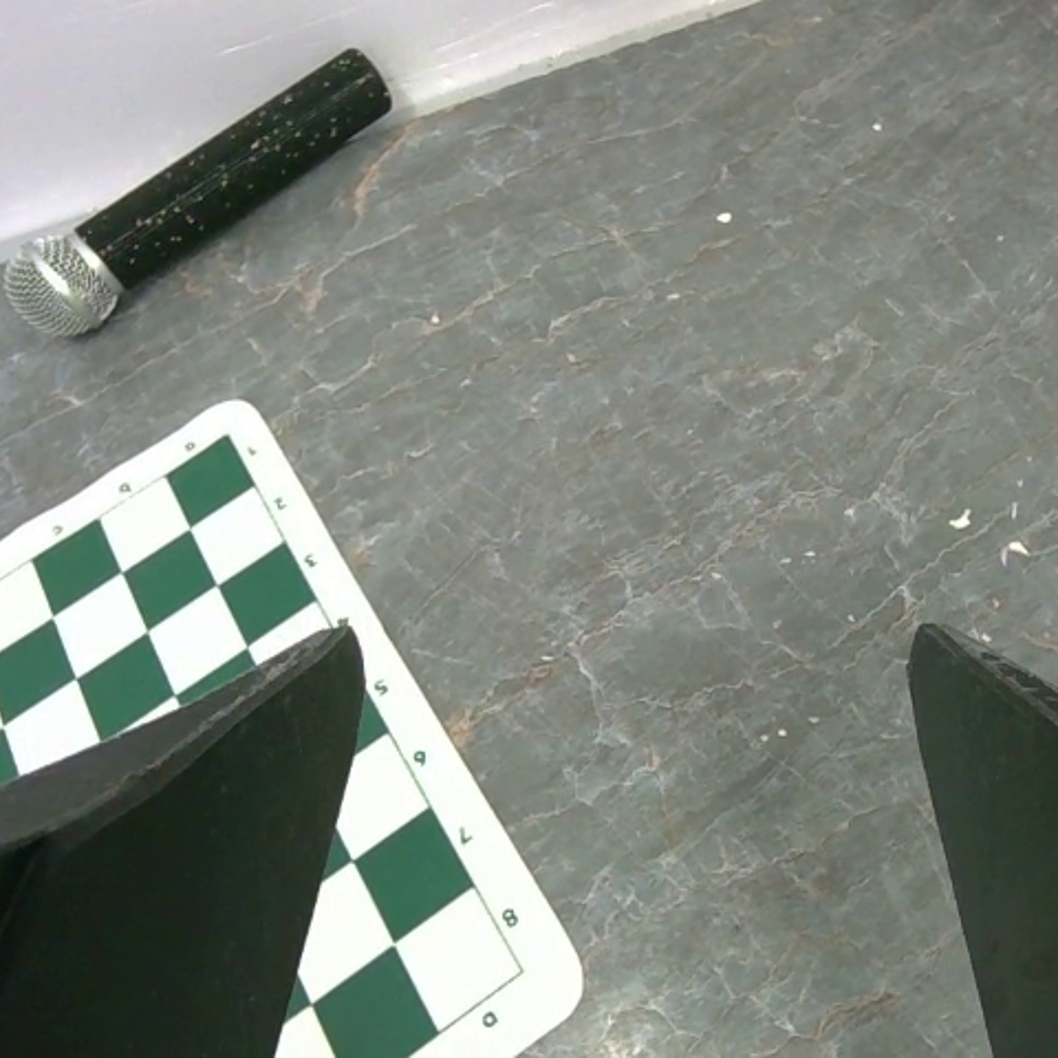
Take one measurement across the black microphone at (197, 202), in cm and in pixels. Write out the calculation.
Physical size: about 23.2 cm
Edge pixels: (16, 312), (386, 89)
Size in the image = sqrt((386 - 16)^2 + (312 - 89)^2) = 432 px
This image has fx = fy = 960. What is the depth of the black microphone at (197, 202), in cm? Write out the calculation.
Distance from the camera = focal length * physical size / size in the image = 960 * 23.2 / 432 = 51.6 cm
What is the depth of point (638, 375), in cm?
45.9
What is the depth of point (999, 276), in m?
0.45
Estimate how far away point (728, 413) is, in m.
0.44
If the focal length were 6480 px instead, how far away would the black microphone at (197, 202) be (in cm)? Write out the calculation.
Distance from the camera = focal length * physical size / size in the image = 6480 * 23.2 / 432 = 348.0 cm
